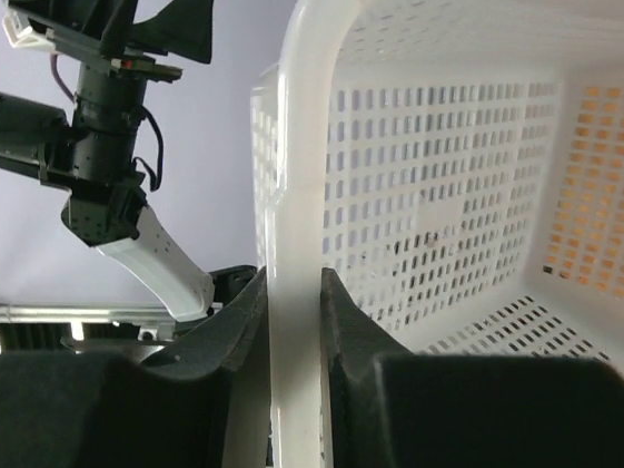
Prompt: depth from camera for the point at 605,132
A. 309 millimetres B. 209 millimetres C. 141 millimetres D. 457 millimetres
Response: A

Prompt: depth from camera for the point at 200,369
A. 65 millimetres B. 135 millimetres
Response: A

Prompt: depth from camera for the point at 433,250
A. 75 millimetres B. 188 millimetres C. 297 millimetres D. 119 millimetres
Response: C

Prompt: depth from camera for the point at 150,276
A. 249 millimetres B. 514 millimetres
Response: B

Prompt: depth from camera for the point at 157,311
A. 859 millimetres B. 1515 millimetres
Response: A

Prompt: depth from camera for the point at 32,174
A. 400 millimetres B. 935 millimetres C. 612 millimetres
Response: A

